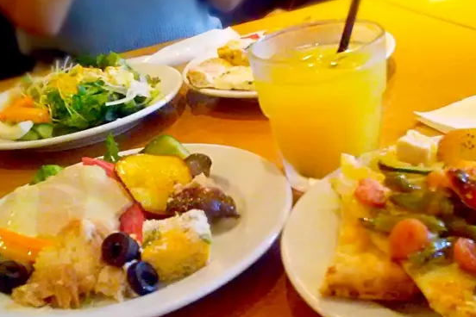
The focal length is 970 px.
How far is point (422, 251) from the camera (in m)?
0.432
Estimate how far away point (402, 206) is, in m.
0.460
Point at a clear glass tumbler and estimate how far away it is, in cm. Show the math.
Location: (321, 95)
Edges: (305, 189), (328, 21)
Apparent span = √((328 − 305)² + (189 − 21)²) = 170 px
True span ≈ 10.4 cm
Distance = focal length × true span / apparent span = 970 × 10.4 / 170 = 59.3 cm
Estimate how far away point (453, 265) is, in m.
0.431
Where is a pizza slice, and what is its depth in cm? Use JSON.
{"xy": [444, 254], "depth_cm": 43.5}
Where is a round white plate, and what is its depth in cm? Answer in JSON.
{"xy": [110, 315], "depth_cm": 46.1}
